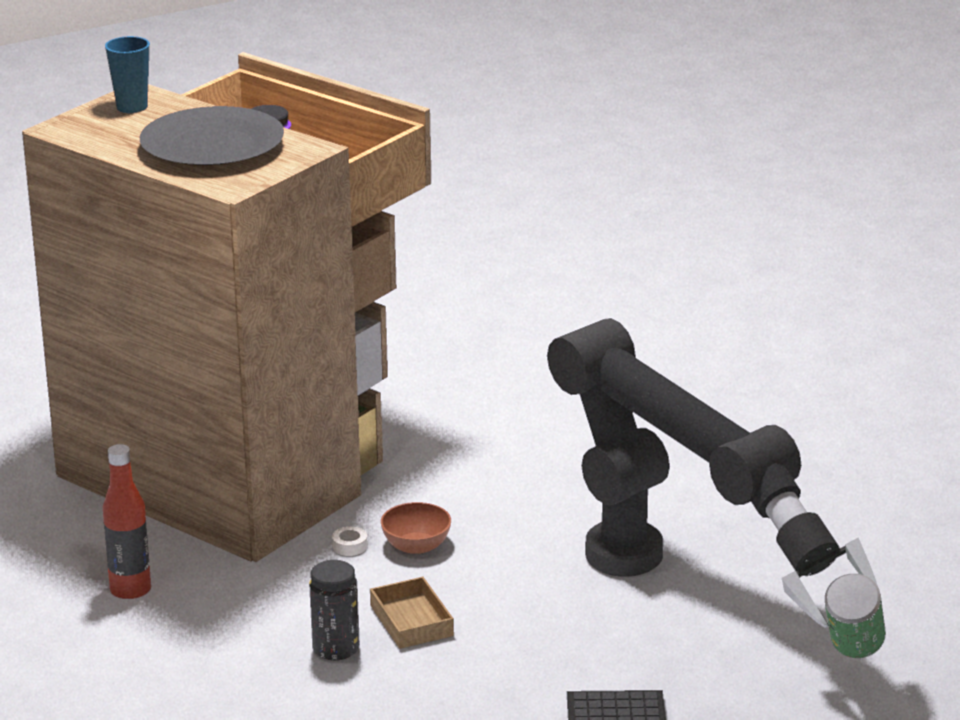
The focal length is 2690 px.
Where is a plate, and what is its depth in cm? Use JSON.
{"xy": [211, 135], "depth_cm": 387.4}
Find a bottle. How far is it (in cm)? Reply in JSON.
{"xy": [125, 530], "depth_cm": 381.3}
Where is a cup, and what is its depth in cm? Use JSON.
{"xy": [129, 72], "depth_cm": 392.2}
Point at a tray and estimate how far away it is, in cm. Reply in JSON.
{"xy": [411, 612], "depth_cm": 382.4}
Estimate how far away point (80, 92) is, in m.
5.534
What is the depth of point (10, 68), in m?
5.654
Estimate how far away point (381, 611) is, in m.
3.798
